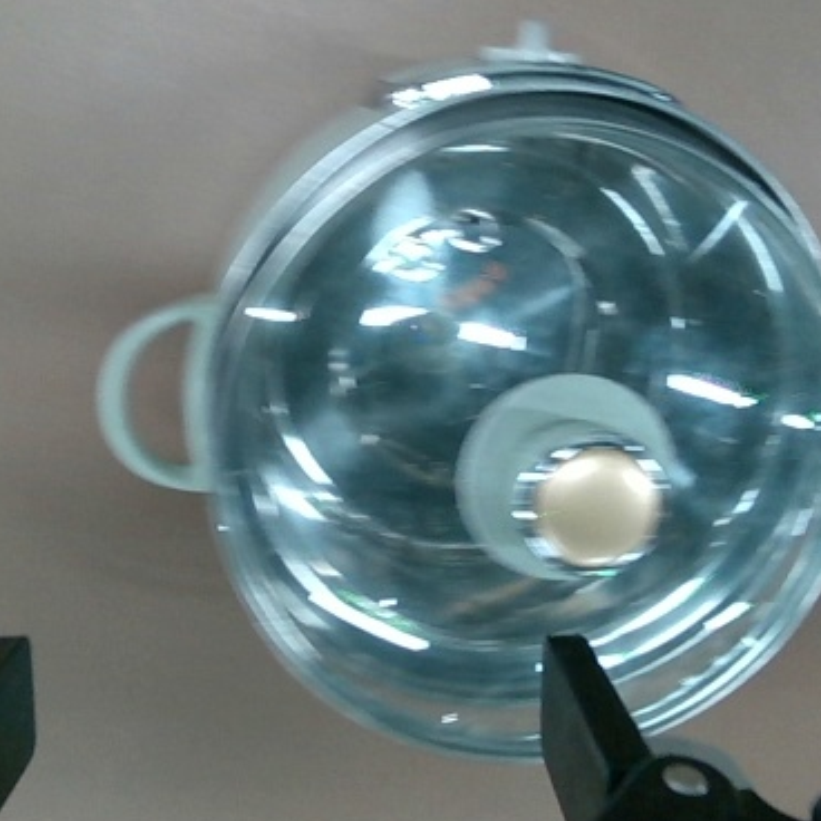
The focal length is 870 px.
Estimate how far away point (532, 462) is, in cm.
25.7
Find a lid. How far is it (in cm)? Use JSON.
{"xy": [487, 422], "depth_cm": 27.9}
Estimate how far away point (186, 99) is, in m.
0.41
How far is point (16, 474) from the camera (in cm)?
44.0
